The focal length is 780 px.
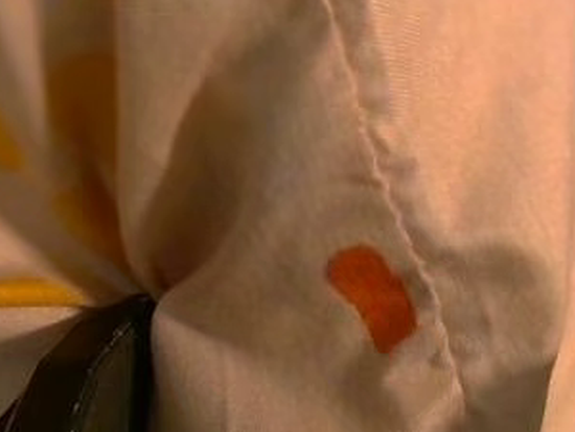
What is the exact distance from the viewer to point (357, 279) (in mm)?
84

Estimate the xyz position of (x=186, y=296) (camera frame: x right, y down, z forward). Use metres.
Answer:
(-0.012, 0.010, 0.095)

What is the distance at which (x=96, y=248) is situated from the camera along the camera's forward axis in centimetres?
10.1

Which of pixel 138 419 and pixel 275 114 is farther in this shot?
pixel 138 419

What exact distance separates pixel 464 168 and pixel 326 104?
18 millimetres

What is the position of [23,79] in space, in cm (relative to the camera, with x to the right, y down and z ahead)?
(-2.8, -1.4, 8.3)

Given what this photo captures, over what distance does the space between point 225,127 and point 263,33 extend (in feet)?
0.036

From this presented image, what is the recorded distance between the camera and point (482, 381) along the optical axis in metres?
0.087

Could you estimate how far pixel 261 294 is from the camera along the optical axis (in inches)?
3.49

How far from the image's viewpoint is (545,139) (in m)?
0.091

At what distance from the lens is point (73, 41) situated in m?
0.082

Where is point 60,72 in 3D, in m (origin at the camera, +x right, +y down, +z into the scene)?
(-0.024, -0.015, 0.084)

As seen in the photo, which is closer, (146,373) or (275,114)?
(275,114)

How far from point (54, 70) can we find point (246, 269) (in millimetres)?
30

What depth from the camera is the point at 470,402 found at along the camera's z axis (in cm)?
8.8

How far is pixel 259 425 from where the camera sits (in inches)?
3.63

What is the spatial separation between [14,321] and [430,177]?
0.184 feet

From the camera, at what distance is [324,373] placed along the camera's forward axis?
0.089 m

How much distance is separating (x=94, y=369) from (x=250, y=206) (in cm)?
2.5

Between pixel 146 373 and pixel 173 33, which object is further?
pixel 146 373
